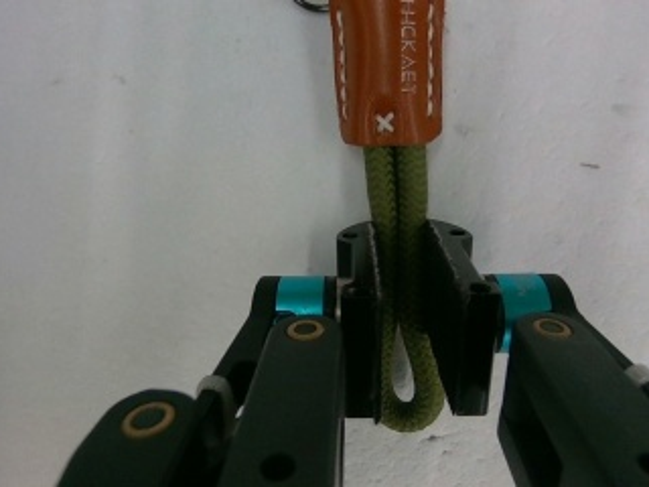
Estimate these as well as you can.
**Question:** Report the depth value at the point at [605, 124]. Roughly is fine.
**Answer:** approximately 0.10 m

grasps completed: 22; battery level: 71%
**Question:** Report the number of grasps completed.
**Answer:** 22 grasps

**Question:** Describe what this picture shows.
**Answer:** A black robotic gripper with teal parts holds the looped green cord of a brown leather keychain against a white surface.

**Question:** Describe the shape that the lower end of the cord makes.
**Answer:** It makes a narrow, rounded U-shaped loop.

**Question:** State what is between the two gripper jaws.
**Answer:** A green braided cord is between the jaws.

